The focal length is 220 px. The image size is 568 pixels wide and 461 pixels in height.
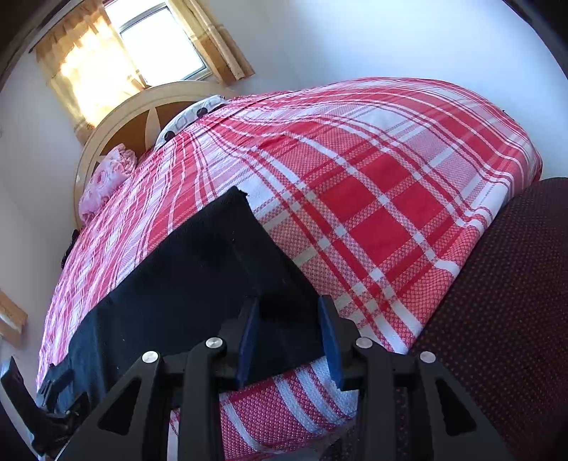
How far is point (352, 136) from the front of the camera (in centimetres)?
18.3

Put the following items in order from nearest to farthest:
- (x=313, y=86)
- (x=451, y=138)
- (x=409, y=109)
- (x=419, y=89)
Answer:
(x=451, y=138), (x=409, y=109), (x=419, y=89), (x=313, y=86)

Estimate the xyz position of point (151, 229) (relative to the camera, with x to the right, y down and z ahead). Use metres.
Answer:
(-0.171, -0.019, 0.239)

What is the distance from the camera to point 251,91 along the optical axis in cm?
155.0

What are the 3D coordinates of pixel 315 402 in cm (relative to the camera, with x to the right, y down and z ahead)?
(1.7, 8.9, 9.9)

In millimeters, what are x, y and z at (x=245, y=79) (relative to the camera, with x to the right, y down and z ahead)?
(-351, -1410, 1459)

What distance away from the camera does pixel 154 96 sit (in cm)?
118.1

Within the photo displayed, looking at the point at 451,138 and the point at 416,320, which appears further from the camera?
the point at 451,138

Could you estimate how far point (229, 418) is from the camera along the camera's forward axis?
0.340 ft

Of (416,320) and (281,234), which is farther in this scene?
(281,234)

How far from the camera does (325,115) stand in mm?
236

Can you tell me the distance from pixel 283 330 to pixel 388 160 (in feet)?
0.50

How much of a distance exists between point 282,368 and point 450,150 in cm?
22.7

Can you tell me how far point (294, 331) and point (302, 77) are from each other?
86.37 inches

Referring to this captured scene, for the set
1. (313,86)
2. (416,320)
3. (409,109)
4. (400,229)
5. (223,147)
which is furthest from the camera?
(313,86)

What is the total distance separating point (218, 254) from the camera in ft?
0.44

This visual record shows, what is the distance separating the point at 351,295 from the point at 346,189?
0.08 meters

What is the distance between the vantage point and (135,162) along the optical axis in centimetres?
121.0

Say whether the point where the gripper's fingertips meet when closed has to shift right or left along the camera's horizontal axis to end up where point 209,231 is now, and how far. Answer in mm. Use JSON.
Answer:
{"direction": "left", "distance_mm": 50}

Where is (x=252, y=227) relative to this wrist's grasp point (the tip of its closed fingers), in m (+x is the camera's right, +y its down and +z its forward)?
(-0.022, -0.047, 0.004)

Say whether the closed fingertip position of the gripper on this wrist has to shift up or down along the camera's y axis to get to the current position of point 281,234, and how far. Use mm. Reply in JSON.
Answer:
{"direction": "up", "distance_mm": 43}

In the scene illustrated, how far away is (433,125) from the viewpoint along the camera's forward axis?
0.17 metres

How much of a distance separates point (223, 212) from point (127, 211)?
55.9cm

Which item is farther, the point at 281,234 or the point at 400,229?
the point at 281,234

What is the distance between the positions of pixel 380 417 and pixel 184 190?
32.7 cm

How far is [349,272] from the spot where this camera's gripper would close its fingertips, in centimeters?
4.2

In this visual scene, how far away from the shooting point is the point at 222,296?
0.424 feet
